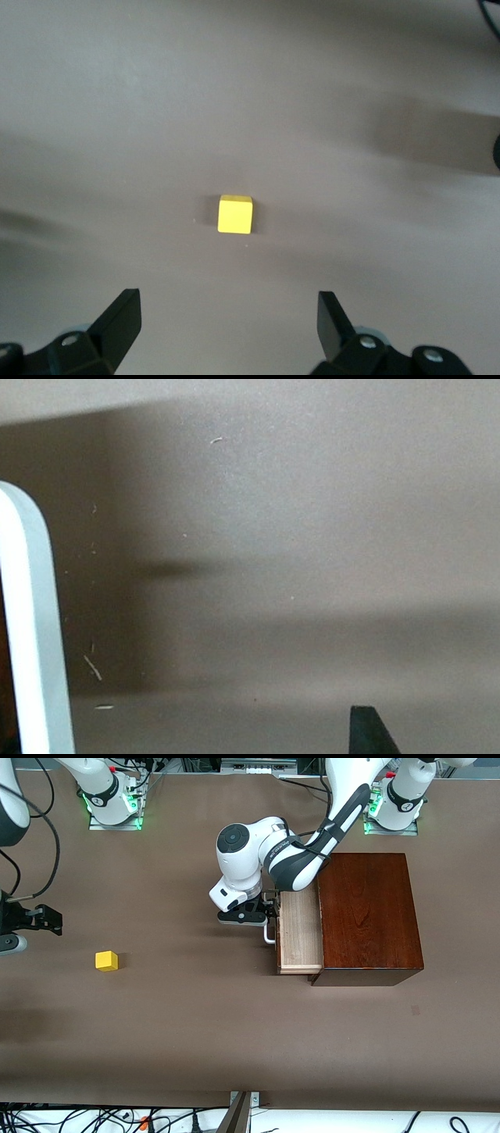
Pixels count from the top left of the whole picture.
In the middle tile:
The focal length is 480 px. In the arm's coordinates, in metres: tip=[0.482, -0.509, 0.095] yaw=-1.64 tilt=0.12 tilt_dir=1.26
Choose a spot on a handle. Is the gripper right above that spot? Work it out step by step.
Handle: pixel (33, 631)
Going straight down, the gripper lands at: (244, 636)
Error right in the picture ≈ -0.033 m
Error up in the picture ≈ 0.043 m
Picture right, in the arm's axes = (cos(yaw), sin(yaw)) = (cos(-1.64), sin(-1.64)) = (-0.069, -0.998)
Picture up, in the arm's axes = (-sin(yaw), cos(yaw)) = (0.998, -0.069)
Move = error right × picture right + error up × picture up = -0.033 × (-0.069, -0.998) + 0.043 × (0.998, -0.069) = (0.045, 0.030) m
New position = tip + move = (0.482, -0.509) + (0.045, 0.030) = (0.527, -0.479) m
Length of the move = √(0.045² + 0.030²) = 0.054 m
Lined up (within 0.02 m)? 0.054 ≥ 0.02, so no
